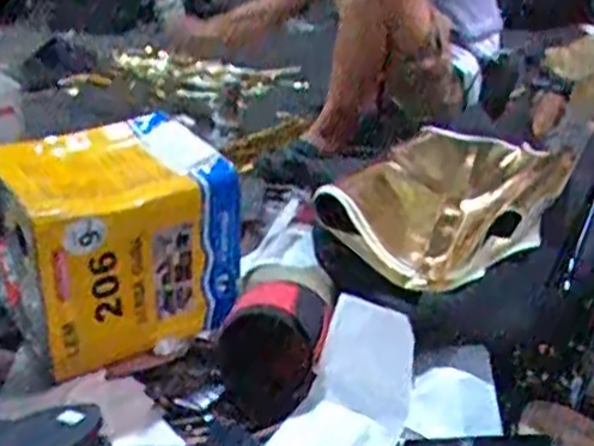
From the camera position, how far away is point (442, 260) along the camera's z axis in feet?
3.439

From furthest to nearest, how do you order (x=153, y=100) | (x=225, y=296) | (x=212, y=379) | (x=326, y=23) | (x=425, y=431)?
1. (x=153, y=100)
2. (x=326, y=23)
3. (x=225, y=296)
4. (x=212, y=379)
5. (x=425, y=431)

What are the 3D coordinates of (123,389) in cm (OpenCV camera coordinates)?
(-20.8, 19.9, 96.3)

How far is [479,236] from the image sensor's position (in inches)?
42.30

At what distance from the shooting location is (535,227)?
891 millimetres

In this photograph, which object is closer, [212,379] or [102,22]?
[212,379]

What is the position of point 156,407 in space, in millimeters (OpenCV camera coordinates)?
(-163, 213, 927)

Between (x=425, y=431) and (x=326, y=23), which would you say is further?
(x=326, y=23)

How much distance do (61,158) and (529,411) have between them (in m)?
0.641

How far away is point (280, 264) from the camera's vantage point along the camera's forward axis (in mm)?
1045

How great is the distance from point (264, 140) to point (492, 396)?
1.127 m

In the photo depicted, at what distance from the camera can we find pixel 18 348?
3.387ft

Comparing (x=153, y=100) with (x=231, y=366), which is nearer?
(x=231, y=366)

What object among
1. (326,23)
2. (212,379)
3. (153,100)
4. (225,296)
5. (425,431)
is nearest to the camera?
(425,431)

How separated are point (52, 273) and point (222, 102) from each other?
3.534 feet

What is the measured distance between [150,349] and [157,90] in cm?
141.6

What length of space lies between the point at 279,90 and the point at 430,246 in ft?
4.371

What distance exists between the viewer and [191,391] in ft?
3.072

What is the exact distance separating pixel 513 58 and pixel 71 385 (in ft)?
4.935

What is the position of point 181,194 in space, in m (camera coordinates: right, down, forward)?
(-0.138, -0.034, 0.959)

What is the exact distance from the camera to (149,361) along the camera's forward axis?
0.993m

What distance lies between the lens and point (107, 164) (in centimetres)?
102.6

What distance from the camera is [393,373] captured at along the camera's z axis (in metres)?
0.834
